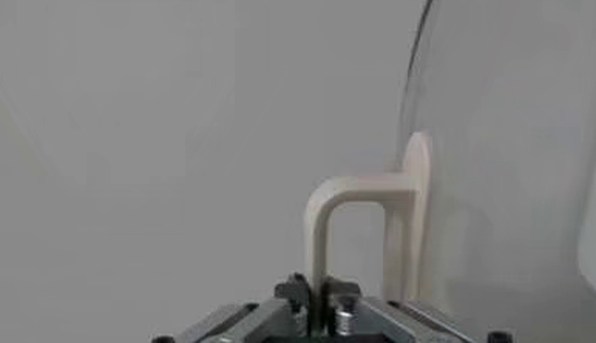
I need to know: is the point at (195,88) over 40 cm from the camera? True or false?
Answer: True
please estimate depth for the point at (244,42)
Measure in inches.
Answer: 21.2 in
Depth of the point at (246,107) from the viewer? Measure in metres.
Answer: 0.561 m
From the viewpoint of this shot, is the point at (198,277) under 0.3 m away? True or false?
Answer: False
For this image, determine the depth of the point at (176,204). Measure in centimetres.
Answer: 60.5 cm
